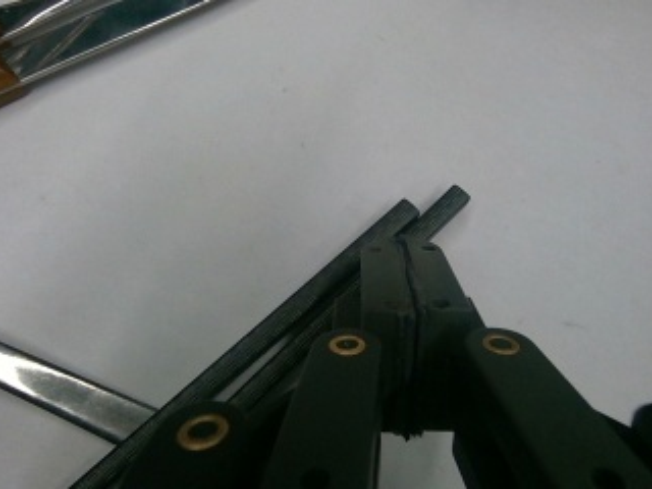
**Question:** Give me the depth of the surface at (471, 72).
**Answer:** ~148 mm

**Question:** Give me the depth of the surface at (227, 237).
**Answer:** ~118 mm

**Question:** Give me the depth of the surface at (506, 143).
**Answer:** ~136 mm

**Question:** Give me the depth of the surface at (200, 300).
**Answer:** ~110 mm

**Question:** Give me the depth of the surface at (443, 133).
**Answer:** ~136 mm

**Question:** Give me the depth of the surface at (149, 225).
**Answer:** ~118 mm

